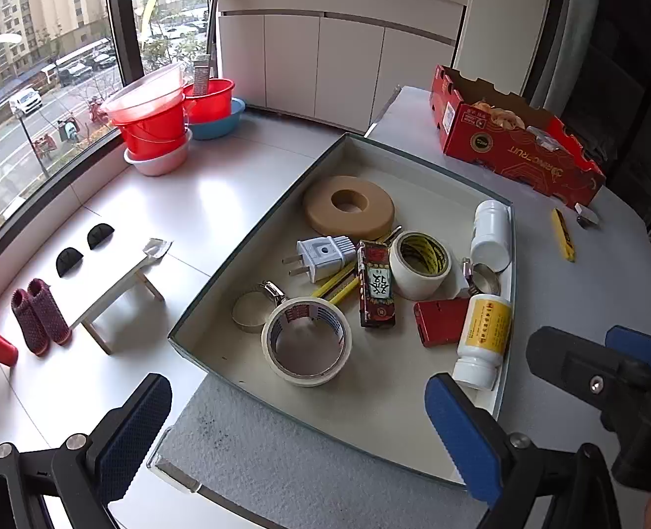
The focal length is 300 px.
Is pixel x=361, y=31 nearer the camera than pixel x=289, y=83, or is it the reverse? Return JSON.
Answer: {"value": "pixel x=361, y=31"}
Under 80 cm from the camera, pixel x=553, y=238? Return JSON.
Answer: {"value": true}
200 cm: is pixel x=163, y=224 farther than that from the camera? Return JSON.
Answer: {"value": false}
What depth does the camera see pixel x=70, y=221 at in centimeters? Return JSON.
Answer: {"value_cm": 97}
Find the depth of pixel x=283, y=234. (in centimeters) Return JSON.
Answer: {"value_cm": 25}
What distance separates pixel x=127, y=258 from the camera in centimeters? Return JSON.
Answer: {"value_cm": 65}
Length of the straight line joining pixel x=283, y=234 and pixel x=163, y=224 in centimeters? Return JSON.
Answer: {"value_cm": 93}
